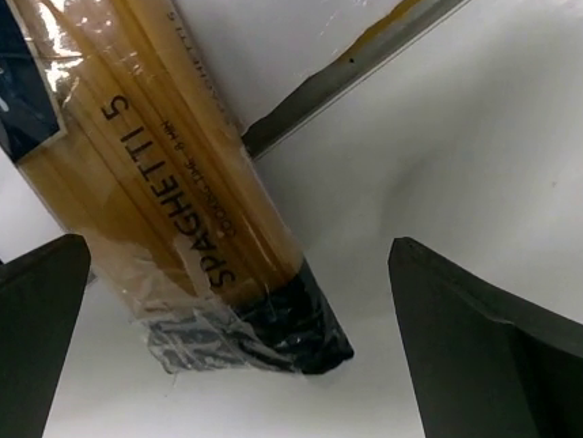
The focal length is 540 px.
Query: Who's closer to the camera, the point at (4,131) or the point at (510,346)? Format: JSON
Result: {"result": "point at (510,346)"}
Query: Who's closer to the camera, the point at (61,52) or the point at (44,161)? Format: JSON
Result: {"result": "point at (61,52)"}
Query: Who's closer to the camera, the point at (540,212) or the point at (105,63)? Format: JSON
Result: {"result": "point at (105,63)"}
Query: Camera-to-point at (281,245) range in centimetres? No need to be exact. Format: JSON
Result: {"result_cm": 14}
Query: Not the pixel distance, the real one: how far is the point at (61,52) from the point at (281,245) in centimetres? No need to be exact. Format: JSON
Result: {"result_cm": 7}
